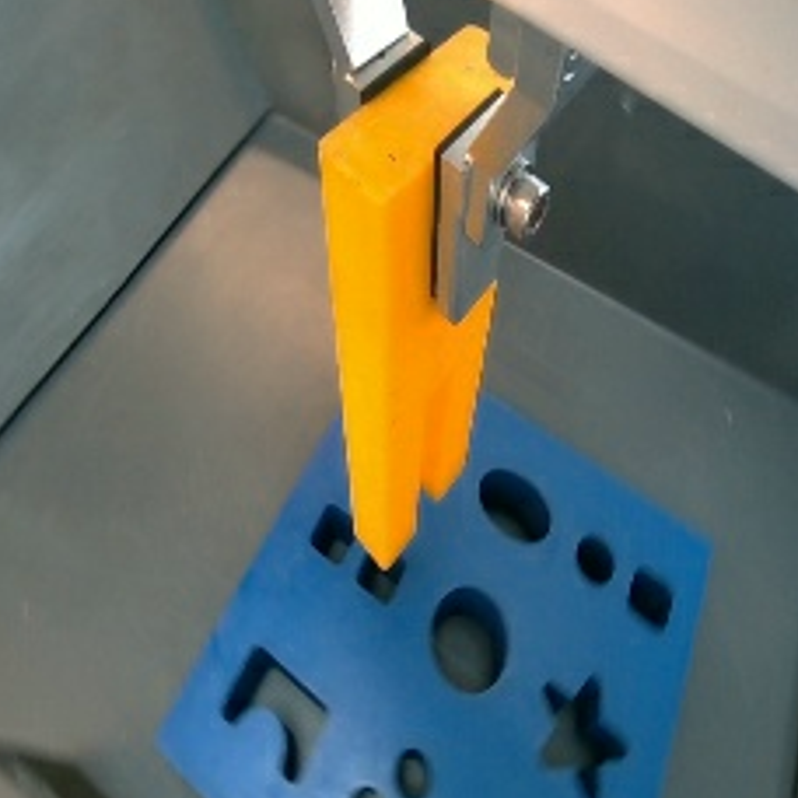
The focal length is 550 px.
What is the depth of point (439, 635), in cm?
34.6
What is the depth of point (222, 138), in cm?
52.0
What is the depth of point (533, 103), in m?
0.10
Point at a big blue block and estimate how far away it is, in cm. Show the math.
Location: (586, 596)
Edges: (232, 603), (701, 603)
Span in pixels = 701 - 232 = 469 px
Physical span: about 26.5 cm
Distance from the camera = focal length * physical span / span in pixels = 550 * 26.5 / 469 = 31.1 cm
